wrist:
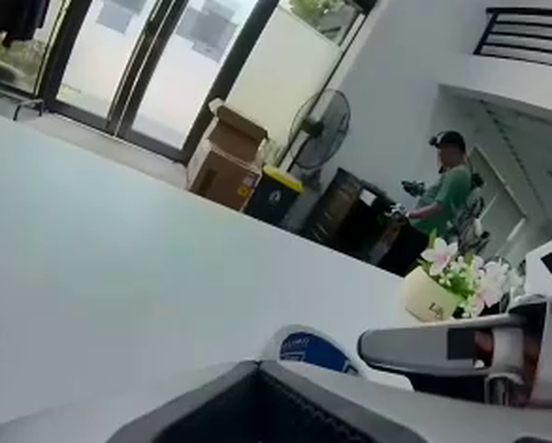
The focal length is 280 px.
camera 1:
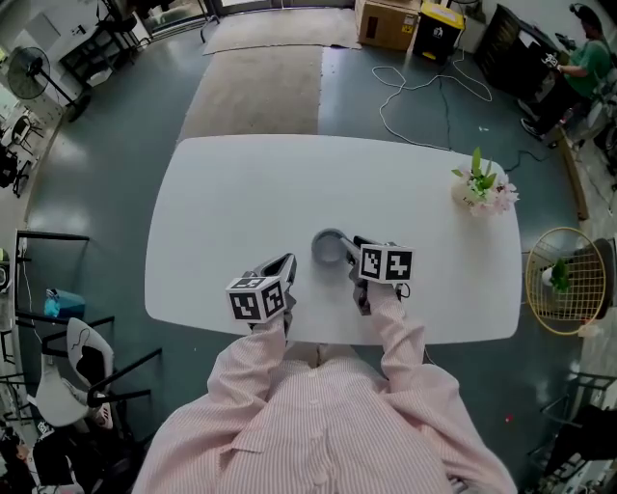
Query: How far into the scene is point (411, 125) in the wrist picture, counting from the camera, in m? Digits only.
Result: 3.13
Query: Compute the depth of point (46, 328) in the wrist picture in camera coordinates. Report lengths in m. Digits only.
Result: 0.15
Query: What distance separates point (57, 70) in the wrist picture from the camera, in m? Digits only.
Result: 2.07
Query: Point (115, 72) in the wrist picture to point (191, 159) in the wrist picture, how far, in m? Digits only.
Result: 1.12
